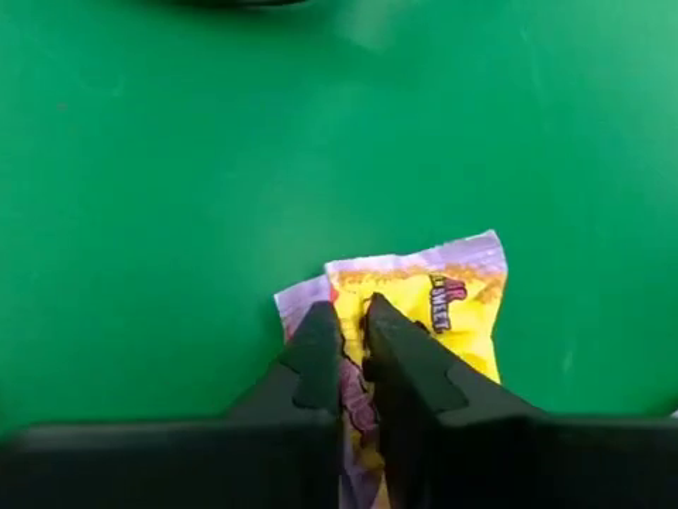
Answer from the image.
camera-to-yellow candy packet at 425,304 distance ... 11.7 cm
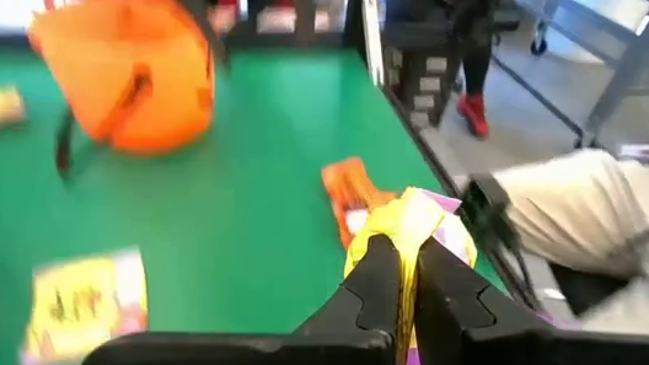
camera-to-spot at pixel 479,280 distance ... 7.4 cm
